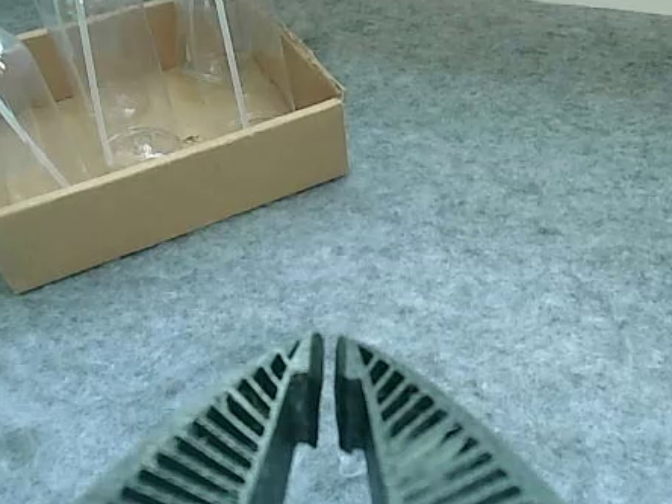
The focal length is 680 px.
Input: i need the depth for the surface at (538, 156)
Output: 312 mm.
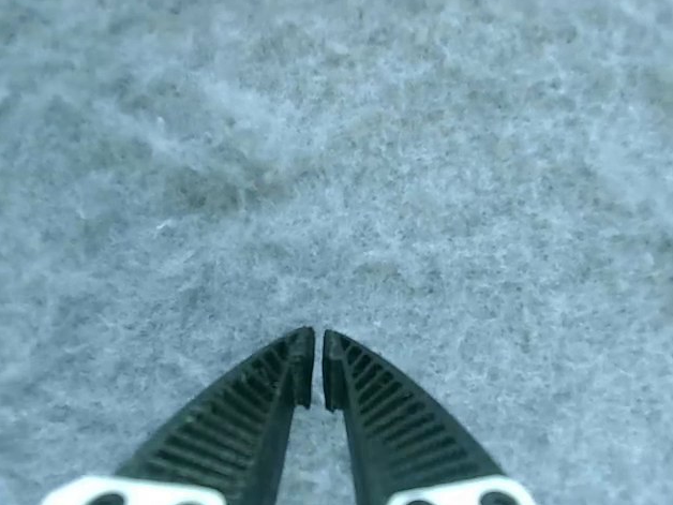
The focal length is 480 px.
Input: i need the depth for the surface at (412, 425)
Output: 91 mm.
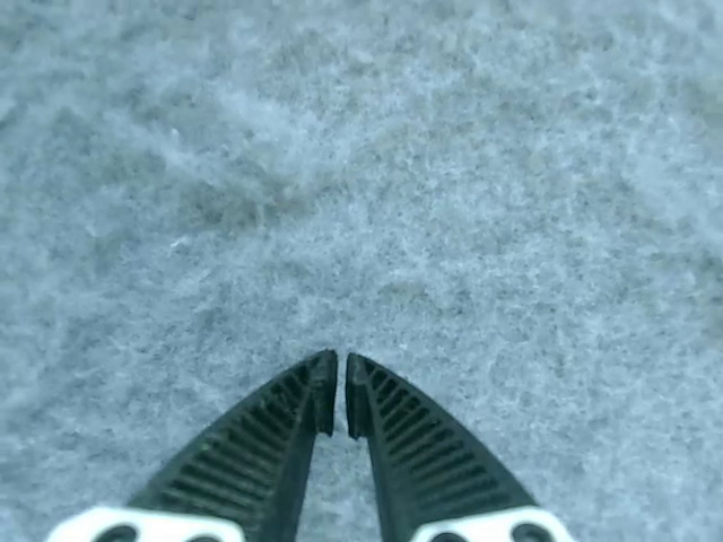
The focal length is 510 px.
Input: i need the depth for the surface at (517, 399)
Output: 132 mm.
